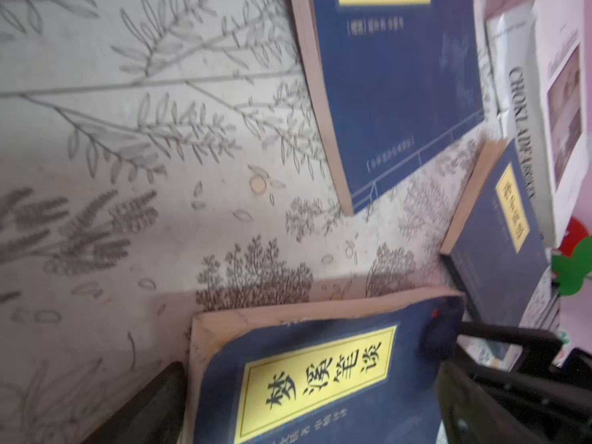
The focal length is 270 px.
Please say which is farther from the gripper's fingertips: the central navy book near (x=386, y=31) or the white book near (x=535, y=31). The white book
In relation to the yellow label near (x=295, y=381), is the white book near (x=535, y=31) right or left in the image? Right
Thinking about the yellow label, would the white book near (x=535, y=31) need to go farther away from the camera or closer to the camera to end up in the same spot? Closer
